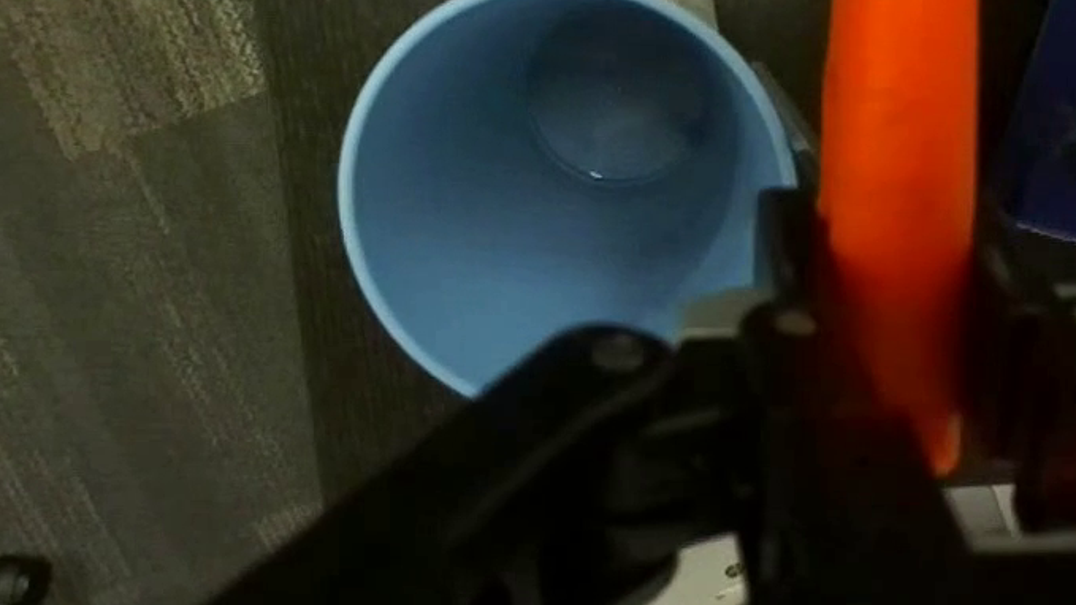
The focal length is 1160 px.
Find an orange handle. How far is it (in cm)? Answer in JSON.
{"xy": [902, 26], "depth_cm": 15.2}
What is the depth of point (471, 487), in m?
0.103
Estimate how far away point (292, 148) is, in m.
0.355
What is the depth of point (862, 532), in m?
0.090
